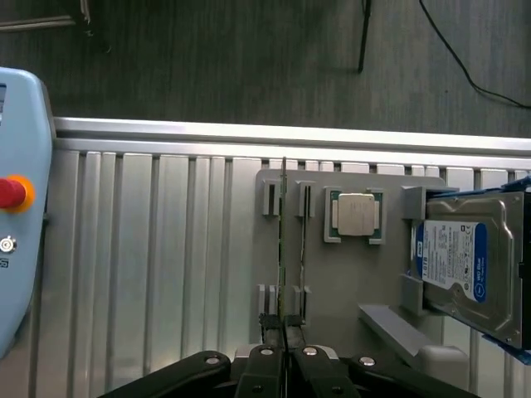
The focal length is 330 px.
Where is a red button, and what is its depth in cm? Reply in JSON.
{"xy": [13, 199], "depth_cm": 29.7}
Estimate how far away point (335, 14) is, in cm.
124.4
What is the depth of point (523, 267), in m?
0.21
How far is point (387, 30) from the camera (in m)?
1.25
